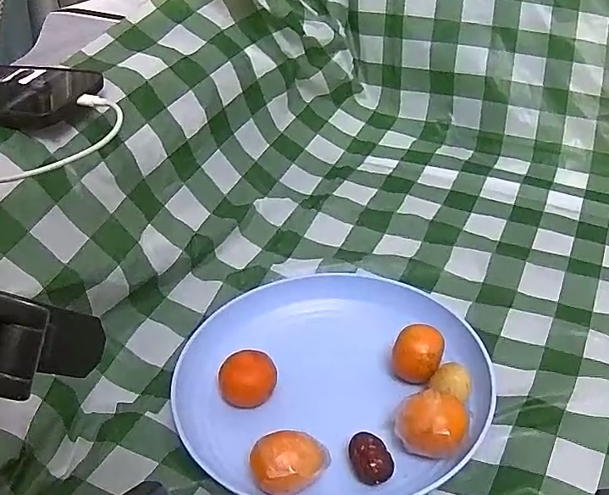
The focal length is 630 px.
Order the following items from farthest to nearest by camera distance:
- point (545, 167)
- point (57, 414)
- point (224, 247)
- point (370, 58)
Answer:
point (370, 58)
point (545, 167)
point (224, 247)
point (57, 414)

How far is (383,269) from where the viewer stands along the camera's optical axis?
0.51 metres

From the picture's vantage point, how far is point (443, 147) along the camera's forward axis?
0.66m

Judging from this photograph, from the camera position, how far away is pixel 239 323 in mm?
444

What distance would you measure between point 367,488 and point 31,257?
253mm

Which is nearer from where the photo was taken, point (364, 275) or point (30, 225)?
point (30, 225)

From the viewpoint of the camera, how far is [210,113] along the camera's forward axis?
55.3 centimetres

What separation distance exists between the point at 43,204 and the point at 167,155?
0.13 meters

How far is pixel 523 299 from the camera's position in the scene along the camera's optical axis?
46.8 cm

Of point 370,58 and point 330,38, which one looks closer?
point 330,38

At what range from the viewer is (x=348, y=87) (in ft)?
2.30

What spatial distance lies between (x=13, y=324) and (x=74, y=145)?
0.35 metres

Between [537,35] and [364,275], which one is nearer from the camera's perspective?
[364,275]

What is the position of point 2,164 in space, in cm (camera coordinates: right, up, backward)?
(-20.8, 6.2, -39.9)

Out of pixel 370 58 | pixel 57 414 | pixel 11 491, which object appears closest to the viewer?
pixel 11 491

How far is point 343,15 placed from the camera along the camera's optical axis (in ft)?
2.31

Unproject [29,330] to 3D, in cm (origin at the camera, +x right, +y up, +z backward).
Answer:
(-5.8, -1.5, -12.3)

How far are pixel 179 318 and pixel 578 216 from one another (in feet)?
1.19

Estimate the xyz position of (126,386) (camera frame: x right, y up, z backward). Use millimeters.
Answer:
(-125, -93, -421)

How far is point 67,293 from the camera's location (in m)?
0.40

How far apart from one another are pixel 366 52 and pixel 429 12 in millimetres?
88

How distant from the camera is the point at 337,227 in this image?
1.821ft

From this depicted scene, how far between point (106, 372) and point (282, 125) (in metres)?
0.32
